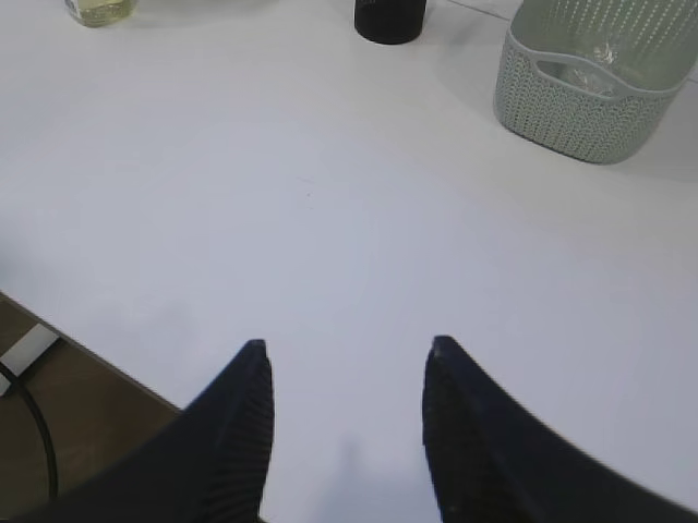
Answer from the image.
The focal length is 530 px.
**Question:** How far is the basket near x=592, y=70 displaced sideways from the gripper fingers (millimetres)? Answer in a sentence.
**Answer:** The lateral offset of the basket near x=592, y=70 from the gripper fingertips is 219 mm right.

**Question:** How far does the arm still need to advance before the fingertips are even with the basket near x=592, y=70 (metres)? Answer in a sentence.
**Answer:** Depth-wise, along the approach, the basket near x=592, y=70 lies in front of the fingers by 0.377 m.

